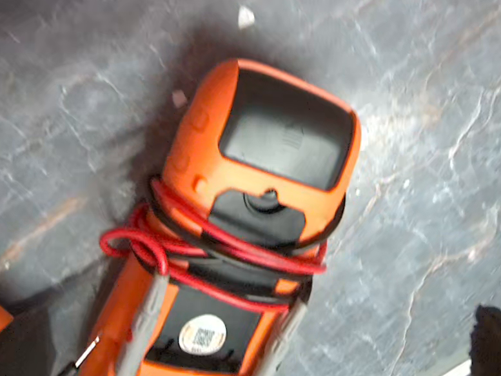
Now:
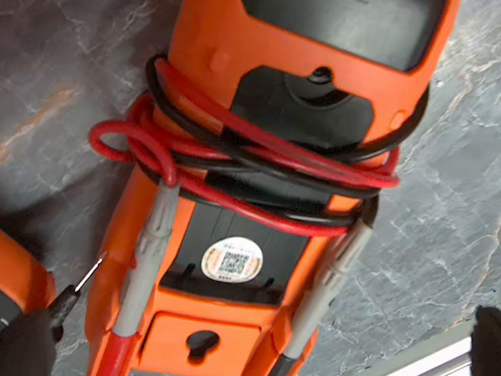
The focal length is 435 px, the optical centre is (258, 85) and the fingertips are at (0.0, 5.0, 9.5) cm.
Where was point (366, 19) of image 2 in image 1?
[299, 156]
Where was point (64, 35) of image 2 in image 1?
[78, 157]
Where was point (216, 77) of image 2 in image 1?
[198, 196]
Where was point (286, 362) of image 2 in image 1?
out of view
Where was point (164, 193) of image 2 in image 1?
[157, 280]
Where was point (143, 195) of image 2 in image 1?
[139, 283]
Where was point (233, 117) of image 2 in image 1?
[209, 223]
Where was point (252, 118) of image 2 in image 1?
[221, 225]
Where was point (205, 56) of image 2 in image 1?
[191, 181]
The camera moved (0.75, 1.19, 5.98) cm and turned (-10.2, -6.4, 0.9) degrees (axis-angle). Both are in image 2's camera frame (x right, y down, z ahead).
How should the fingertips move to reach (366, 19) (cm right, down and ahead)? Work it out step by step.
Same point in image 1: (299, 156)
Lens distortion: small, but non-square pixels can throw off triangulation
Depth: about 11.7 cm
Right of the camera = (x - centre x) * depth / focal length = (366 - 258) * 11.7 / 435 = 2.9 cm
Down from the camera = (y - centre y) * depth / focal length = (19 - 85) * 11.7 / 435 = -1.8 cm
Offset = (right, down, depth) - fingertips = (2.9, -1.8, 11.7) - (0.0, 5.0, 9.5) = (2.9, -6.8, 2.2) cm
Would the fingertips close on that exact spot? no
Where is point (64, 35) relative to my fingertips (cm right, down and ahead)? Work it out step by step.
Same point in image 1: (78, 157)
Lens distortion: small
Corrected for the turn = (78, 157) rotated by (10.2, 6.4, -0.9) degrees = (135, 80)
Parallax in x = 135 - 64 = 71 px
Pixels from centre = 135 - 258 = -123 px
Depth = (focal length * move right - pixels from centre * move ahead) / parallax = (435 * 0.75 - (-123) * 5.98) / 71 = (326.25 - (-735.54)) / 71 = 1061.79 / 71 = 15.0 cm
Right of the camera = (x - centre x) * depth / focal length = (64 - 258) * 15.0 / 435 = -6.7 cm
Down from the camera = (y - centre y) * depth / focal length = (35 - 85) * 15.0 / 435 = -1.7 cm
Offset = (right, down, depth) - fingertips = (-6.7, -1.7, 15.0) - (0.0, 5.0, 9.5) = (-6.7, -6.7, 5.5) cm
Would the fingertips close on that exact spot? no
